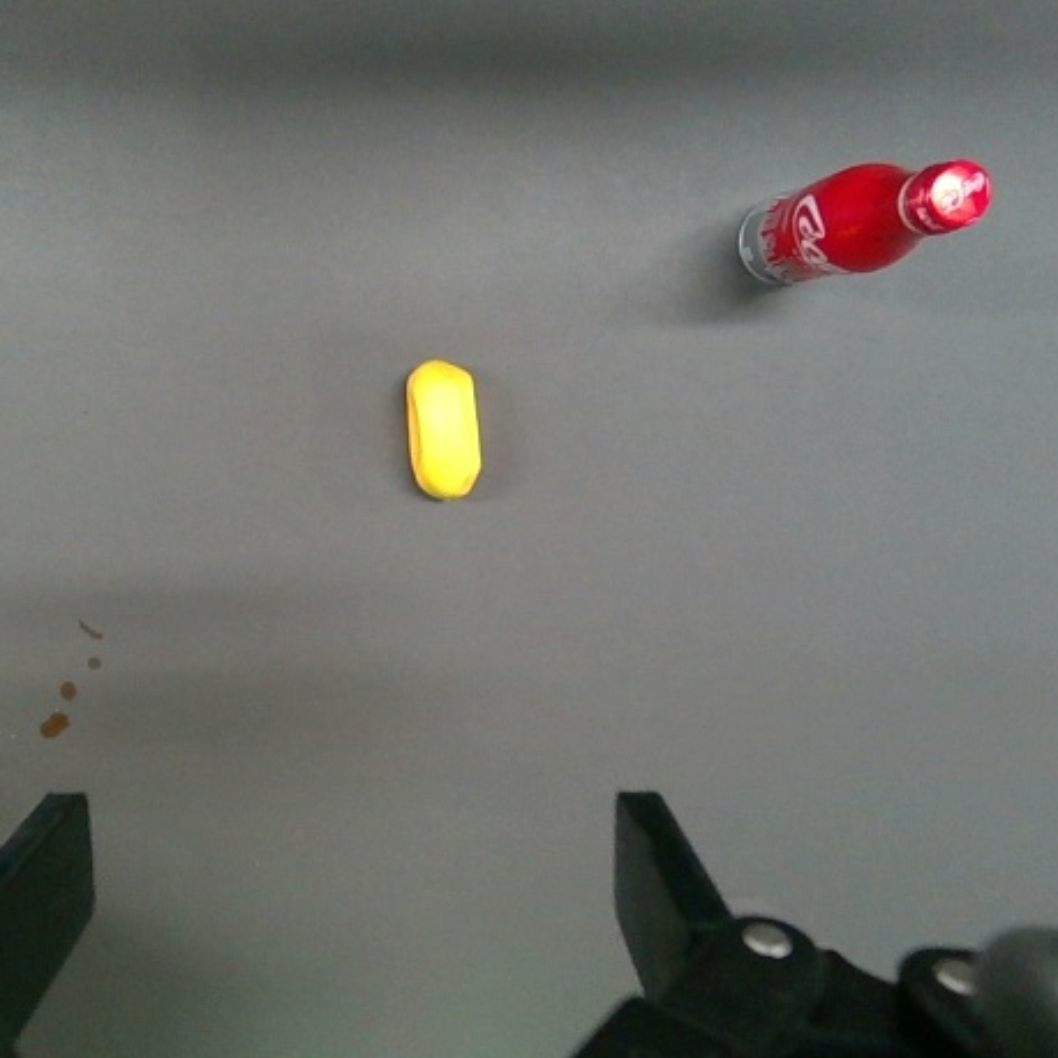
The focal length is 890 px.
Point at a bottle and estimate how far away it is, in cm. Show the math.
Location: (858, 220)
Opposite edges: (849, 170), (881, 266)
Size in pixels = √((881 - 849)² + (266 - 170)²) = 101 px
Real size ≈ 4.9 cm
Distance = focal length · real size / size in pixels = 890 · 4.9 / 101 = 43.2 cm
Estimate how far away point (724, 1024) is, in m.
0.08
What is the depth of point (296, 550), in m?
0.58
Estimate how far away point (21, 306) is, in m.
0.55
